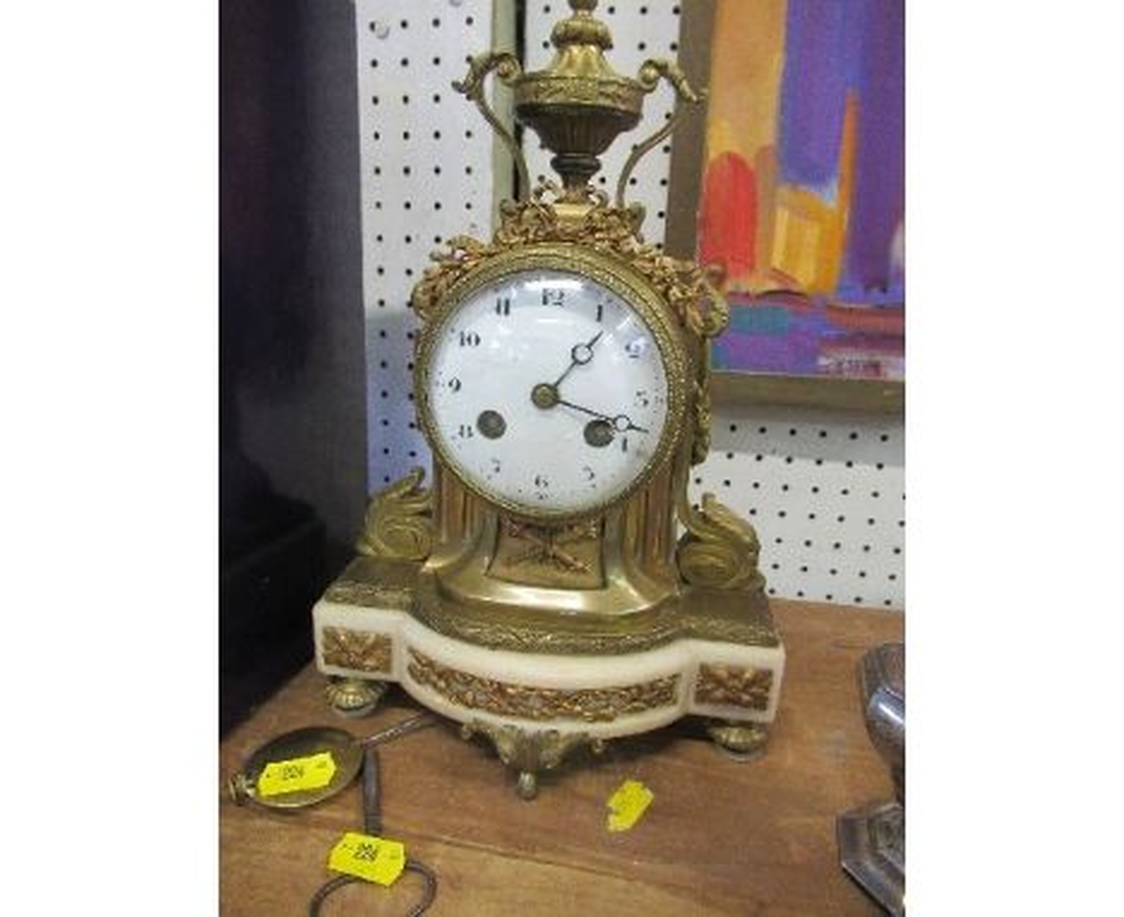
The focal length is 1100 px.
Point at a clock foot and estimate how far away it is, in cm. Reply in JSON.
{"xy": [529, 750], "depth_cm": 43.9}
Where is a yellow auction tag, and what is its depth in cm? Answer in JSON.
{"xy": [368, 858], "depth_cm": 40.3}
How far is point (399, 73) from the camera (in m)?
0.563
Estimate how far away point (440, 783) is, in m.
0.452
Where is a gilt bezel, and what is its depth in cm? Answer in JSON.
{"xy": [611, 282], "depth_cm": 43.2}
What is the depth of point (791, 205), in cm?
54.9
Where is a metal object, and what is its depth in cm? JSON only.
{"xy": [291, 752], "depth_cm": 45.7}
